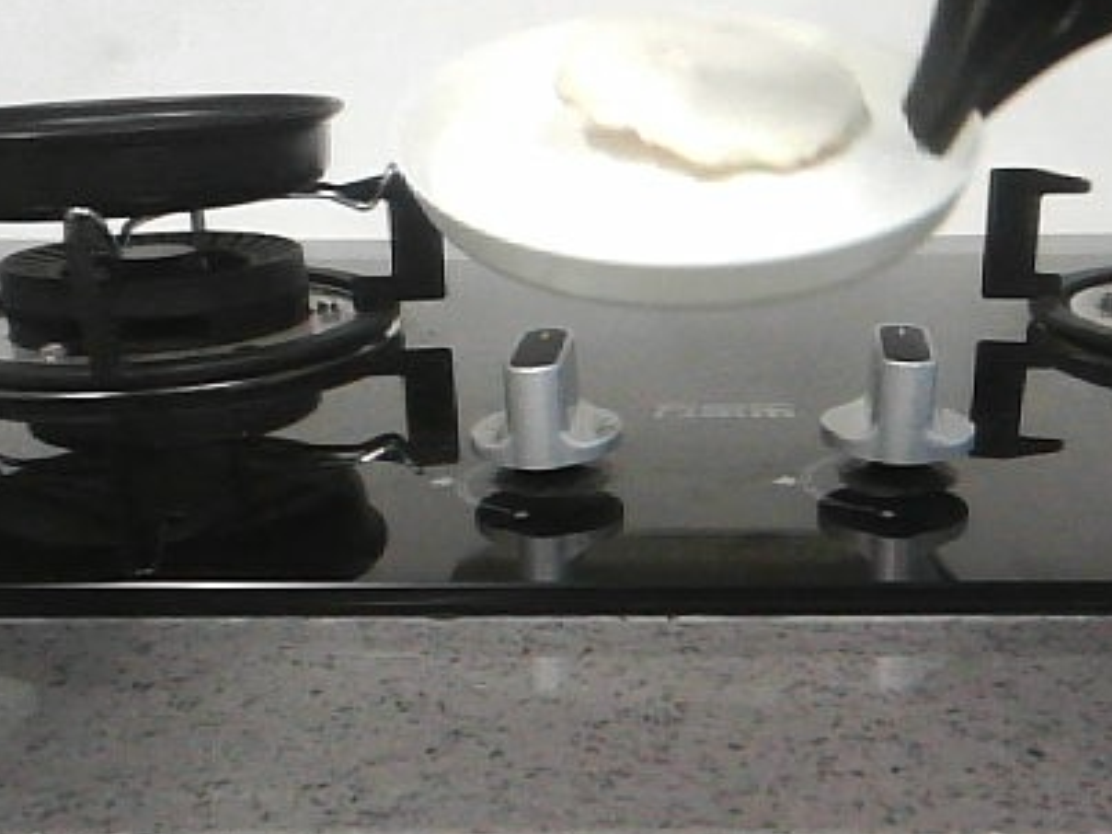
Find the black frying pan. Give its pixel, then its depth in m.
(161, 156), 0.429 m
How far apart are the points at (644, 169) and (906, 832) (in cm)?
26.8
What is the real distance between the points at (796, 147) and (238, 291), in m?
0.208
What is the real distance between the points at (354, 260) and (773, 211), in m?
0.452
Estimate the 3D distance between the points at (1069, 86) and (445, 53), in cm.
34.6
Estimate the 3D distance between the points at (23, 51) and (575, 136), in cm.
48.0
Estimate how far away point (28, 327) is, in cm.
48.8
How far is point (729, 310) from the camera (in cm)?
80.5
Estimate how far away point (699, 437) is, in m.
0.833
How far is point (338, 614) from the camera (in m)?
0.311
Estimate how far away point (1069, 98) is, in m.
0.754
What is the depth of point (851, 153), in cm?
43.9
